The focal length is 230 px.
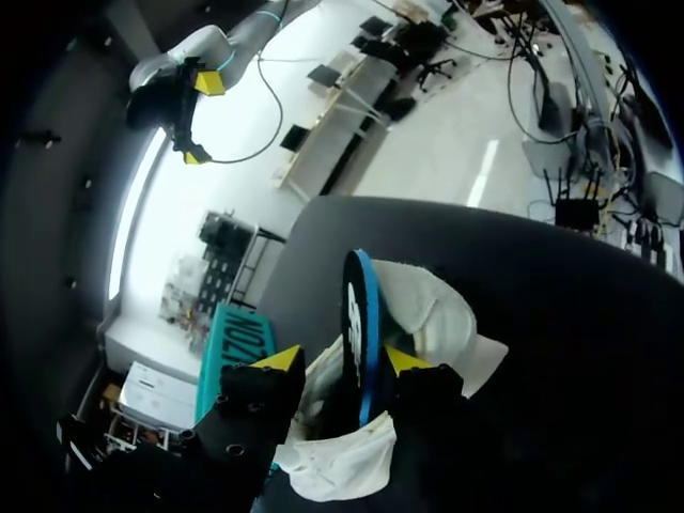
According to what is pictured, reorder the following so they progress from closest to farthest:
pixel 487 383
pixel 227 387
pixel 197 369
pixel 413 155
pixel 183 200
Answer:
pixel 227 387 < pixel 487 383 < pixel 413 155 < pixel 183 200 < pixel 197 369

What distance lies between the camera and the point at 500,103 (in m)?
1.043

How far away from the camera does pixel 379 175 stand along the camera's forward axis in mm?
2134

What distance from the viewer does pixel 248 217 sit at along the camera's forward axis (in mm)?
2731

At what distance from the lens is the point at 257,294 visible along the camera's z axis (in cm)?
314.6

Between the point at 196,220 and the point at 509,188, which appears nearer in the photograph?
the point at 509,188

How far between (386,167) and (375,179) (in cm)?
16.7

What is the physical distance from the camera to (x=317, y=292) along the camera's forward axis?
426mm

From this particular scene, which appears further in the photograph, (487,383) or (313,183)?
(313,183)

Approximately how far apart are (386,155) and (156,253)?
327.0 cm

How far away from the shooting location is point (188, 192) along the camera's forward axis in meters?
2.355

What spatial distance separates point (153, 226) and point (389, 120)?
11.361 feet

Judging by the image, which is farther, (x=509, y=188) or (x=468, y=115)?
(x=468, y=115)

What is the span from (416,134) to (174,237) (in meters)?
3.184

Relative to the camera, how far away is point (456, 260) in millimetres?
201

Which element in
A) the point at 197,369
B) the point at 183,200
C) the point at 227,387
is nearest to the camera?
the point at 227,387

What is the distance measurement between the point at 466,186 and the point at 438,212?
3.965 ft

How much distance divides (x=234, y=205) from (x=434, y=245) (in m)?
2.909

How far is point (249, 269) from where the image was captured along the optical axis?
2.994 meters

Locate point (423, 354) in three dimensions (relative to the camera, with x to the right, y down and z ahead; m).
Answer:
(0.039, 0.044, 0.097)

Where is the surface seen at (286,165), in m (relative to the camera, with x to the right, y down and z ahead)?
(-0.710, -1.239, 2.627)

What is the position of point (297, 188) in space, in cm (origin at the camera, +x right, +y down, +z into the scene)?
(-54.0, -88.4, 257.1)

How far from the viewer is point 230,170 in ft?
8.108
